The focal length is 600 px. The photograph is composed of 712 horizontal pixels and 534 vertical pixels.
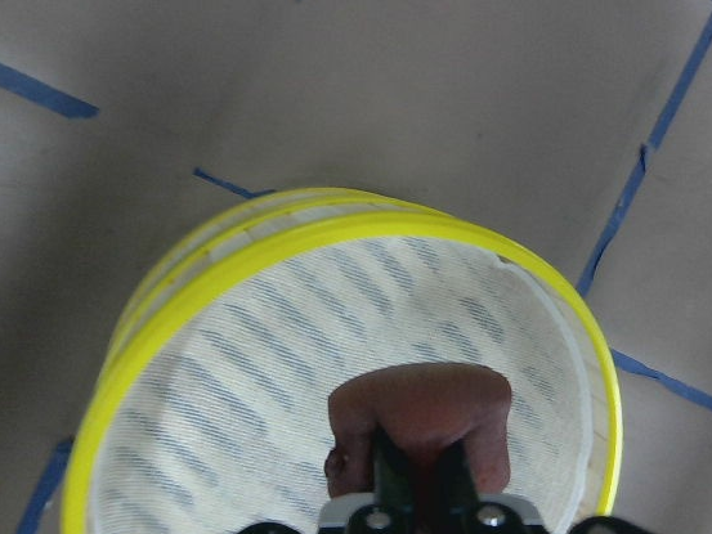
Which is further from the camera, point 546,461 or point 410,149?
point 410,149

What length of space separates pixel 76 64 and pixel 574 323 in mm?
256

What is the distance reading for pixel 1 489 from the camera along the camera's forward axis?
308 mm

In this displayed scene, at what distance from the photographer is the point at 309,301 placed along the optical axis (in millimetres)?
244

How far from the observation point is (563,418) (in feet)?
0.897

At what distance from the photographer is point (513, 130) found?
13.69 inches

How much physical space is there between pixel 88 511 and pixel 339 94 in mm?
223

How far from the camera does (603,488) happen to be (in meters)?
0.266

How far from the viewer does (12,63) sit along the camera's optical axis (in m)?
0.275

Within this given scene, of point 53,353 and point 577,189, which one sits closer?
point 53,353

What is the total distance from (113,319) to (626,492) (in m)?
0.362

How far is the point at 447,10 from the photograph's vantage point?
324 mm

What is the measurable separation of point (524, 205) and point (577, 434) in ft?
0.470

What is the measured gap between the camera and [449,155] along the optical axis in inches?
13.38

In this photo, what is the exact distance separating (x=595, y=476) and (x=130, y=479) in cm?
19.9

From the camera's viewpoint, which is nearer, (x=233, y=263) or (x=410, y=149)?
(x=233, y=263)

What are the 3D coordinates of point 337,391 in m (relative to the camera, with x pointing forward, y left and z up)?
(0.172, 0.005, -0.036)

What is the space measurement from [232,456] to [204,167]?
14.3 cm

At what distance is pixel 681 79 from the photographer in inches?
14.68

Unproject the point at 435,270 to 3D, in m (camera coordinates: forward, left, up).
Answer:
(0.256, -0.034, -0.002)

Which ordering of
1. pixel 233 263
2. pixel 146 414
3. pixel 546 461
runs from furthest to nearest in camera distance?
pixel 546 461, pixel 146 414, pixel 233 263

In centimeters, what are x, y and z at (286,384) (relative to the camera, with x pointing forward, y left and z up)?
(24.9, 2.9, -4.9)

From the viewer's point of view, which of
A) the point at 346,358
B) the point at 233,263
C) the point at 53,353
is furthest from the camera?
the point at 53,353
